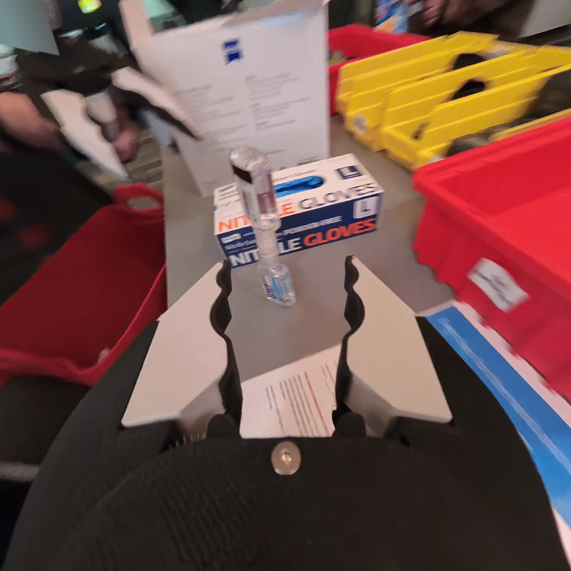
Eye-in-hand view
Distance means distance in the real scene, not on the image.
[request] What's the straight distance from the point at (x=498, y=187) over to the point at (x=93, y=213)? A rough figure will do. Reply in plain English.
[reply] It comes to 80 cm.
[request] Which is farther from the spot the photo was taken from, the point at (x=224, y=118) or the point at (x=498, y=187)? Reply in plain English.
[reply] The more distant is the point at (x=224, y=118).
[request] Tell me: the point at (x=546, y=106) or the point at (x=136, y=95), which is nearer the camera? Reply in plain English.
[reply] Going with the point at (x=136, y=95).
